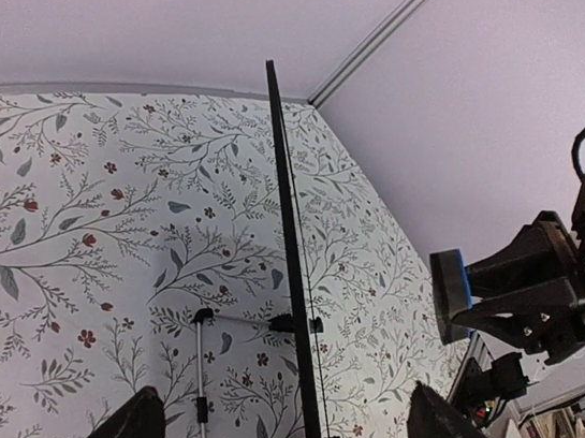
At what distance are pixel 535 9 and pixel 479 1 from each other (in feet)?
0.432

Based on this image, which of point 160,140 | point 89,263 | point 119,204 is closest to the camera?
point 89,263

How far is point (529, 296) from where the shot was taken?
0.624ft

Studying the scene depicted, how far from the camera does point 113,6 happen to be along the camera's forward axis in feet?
1.258

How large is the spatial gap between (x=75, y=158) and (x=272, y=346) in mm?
325

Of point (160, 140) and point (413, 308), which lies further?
point (413, 308)

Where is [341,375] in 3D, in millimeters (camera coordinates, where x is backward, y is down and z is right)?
(-460, 210, 67)

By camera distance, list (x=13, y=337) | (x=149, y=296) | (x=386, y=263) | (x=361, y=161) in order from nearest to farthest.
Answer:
(x=13, y=337) → (x=149, y=296) → (x=386, y=263) → (x=361, y=161)

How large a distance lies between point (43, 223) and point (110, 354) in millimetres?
148

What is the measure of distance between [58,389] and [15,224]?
0.164 m

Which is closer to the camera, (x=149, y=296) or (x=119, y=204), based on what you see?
(x=149, y=296)

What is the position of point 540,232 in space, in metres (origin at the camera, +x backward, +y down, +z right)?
(-0.216, 0.009, 0.173)

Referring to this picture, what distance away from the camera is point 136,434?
7.2cm

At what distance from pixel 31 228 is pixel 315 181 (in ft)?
1.650

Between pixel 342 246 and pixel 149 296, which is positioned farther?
pixel 342 246

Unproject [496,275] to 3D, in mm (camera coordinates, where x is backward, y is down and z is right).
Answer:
(-213, 37, 134)

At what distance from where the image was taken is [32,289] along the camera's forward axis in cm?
27.2

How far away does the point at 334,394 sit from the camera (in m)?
0.433

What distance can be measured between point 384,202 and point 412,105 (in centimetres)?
25.0

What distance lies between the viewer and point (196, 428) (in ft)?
0.992

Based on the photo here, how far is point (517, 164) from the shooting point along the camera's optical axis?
689 mm

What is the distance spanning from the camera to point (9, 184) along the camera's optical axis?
11.93 inches

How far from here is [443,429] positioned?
7.0 cm
